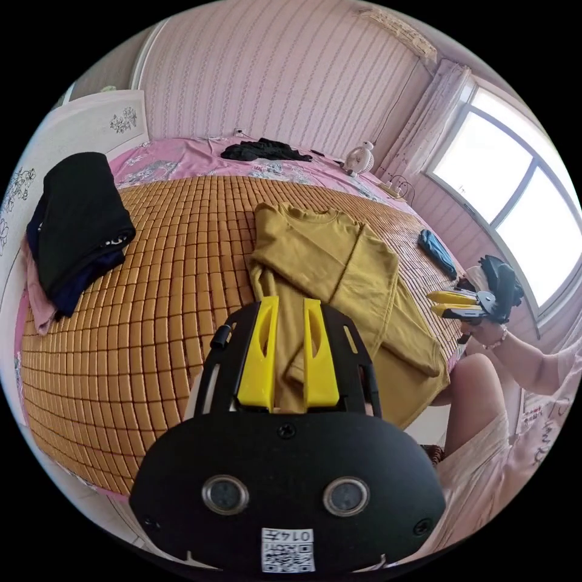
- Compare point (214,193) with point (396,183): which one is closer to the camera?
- Point (214,193)
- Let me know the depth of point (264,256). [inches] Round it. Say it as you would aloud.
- Fourteen inches
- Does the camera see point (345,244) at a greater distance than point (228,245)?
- Yes
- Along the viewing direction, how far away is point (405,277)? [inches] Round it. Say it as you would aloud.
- Twenty-two inches
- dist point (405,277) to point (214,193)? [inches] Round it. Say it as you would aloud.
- Thirty inches
